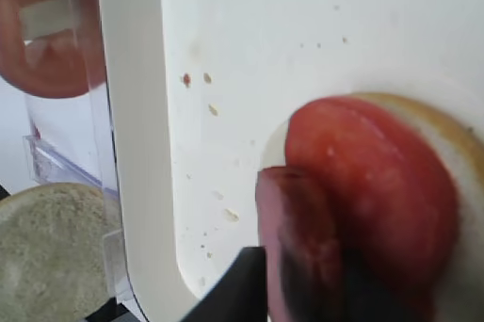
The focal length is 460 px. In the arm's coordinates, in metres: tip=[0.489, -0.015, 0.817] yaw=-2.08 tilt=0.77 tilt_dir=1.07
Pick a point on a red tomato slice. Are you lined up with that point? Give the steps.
Red tomato slice: at (377, 181)
Spot straight below the gripper: (303, 284)
Gap right in the picture ≈ 0.008 m
Gap up in the picture ≈ 0.026 m
Picture right, in the arm's axes = (cos(yaw), sin(yaw)) = (cos(-2.08), sin(-2.08)) = (-0.487, -0.873)
Picture up, in the arm's axes = (-sin(yaw), cos(yaw)) = (0.873, -0.487)
Move = gap right · picture right + gap up · picture up = 0.008 · (-0.487, -0.873) + 0.026 · (0.873, -0.487) = (0.019, -0.020) m
Target = tip + move = (0.489, -0.015) + (0.019, -0.020) = (0.508, -0.035) m
Distance to move = √(0.019² + (-0.020)²) = 0.028 m
Lined up (within 0.02 m)? 0.028 ≥ 0.02, so no
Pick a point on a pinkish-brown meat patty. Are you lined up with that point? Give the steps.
Pinkish-brown meat patty: at (301, 265)
Spot straight below the gripper: (303, 284)
Gap right in the picture ≈ 0.007 m
Gap up in the picture ≈ 0.013 m
Picture right, in the arm's axes = (cos(yaw), sin(yaw)) = (cos(-2.08), sin(-2.08)) = (-0.487, -0.873)
Picture up, in the arm's axes = (-sin(yaw), cos(yaw)) = (0.873, -0.487)
Move = gap right · picture right + gap up · picture up = 0.007 · (-0.487, -0.873) + 0.013 · (0.873, -0.487) = (0.008, -0.012) m
Target = tip + move = (0.489, -0.015) + (0.008, -0.012) = (0.497, -0.027) m
Distance to move = √(0.008² + (-0.012)²) = 0.014 m
Lined up (within 0.02 m)? 0.014 < 0.02, so yes
